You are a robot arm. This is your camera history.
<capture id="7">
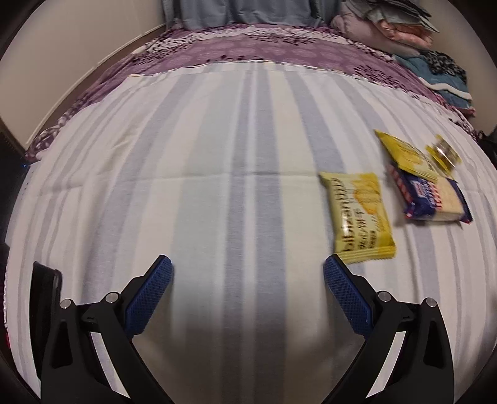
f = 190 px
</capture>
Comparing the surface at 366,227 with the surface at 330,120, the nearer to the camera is the surface at 366,227.
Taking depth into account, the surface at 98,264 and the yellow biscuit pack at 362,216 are 208 mm apart.
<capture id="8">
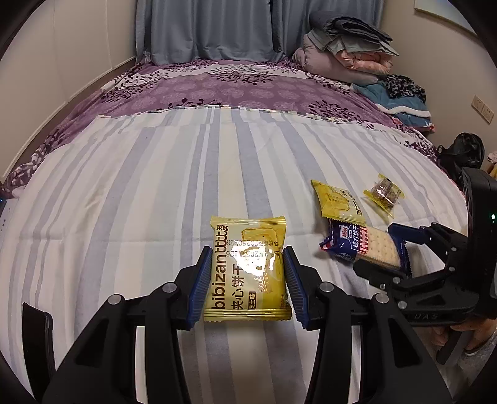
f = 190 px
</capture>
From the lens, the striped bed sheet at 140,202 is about 208 mm away.
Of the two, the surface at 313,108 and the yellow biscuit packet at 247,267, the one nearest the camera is the yellow biscuit packet at 247,267.
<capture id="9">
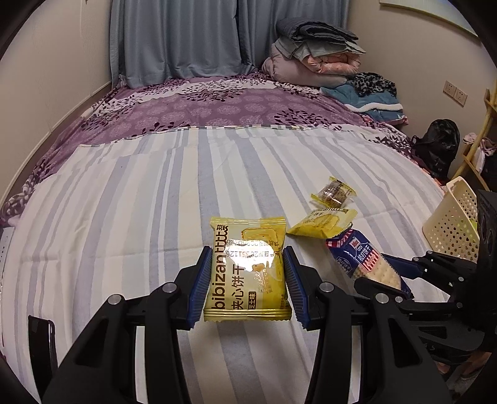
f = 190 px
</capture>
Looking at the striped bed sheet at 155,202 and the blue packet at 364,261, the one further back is the striped bed sheet.
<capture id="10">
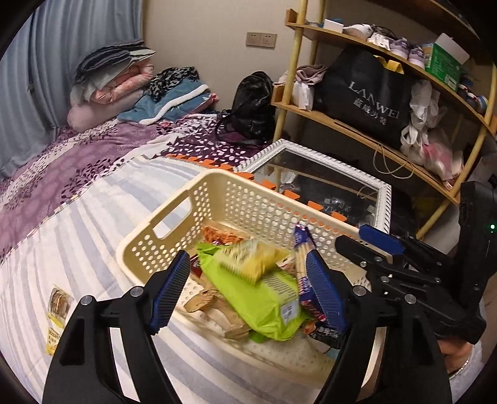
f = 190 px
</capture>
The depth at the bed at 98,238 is 287 mm.
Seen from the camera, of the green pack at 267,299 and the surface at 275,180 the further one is the surface at 275,180.
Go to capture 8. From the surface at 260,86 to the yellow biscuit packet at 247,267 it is 795 mm.
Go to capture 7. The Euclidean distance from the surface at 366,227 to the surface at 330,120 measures 134 mm.
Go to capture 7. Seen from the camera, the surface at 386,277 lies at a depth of 103 mm.
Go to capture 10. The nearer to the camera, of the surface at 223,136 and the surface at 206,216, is the surface at 206,216.
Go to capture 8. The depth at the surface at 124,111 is 509 mm.
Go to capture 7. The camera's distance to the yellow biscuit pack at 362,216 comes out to 114 mm.
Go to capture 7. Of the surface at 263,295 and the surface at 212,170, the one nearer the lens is the surface at 263,295.
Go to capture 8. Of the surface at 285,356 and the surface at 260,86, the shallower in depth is the surface at 285,356.
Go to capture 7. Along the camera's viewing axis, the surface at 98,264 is 118 mm out.
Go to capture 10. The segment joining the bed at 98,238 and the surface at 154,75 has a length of 1274 mm.
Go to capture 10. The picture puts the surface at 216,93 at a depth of 1047 mm.
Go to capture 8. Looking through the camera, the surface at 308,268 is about 92 mm away.
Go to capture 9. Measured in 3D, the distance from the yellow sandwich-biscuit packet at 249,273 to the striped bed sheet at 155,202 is 219 mm.
